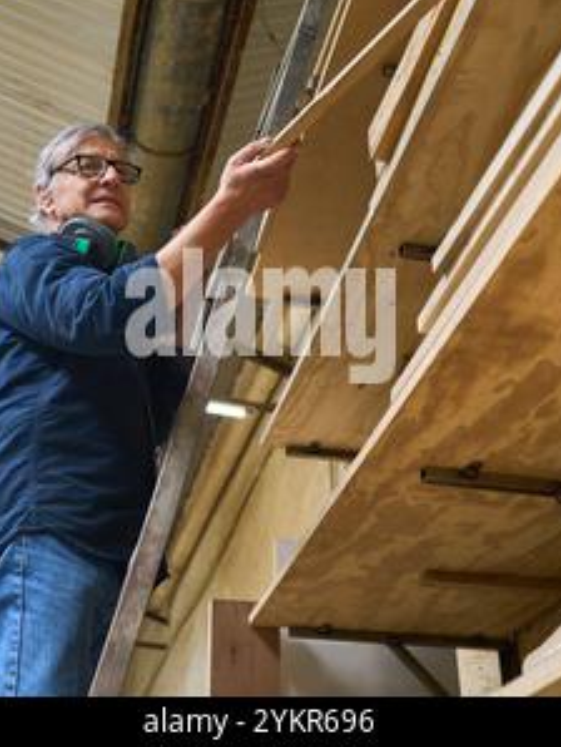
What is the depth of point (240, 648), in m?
1.92
